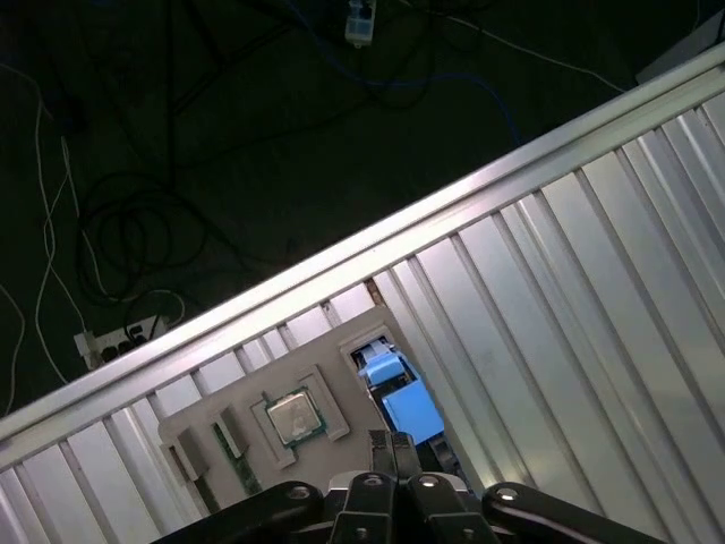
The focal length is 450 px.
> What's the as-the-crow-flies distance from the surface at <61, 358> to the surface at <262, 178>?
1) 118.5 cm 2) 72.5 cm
2
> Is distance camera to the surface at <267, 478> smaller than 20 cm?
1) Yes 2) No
2
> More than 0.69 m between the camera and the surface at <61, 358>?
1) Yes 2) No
1
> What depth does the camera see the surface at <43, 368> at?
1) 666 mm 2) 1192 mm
2
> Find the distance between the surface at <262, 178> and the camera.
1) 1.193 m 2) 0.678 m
1
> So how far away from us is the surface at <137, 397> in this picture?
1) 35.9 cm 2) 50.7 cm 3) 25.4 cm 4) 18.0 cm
1
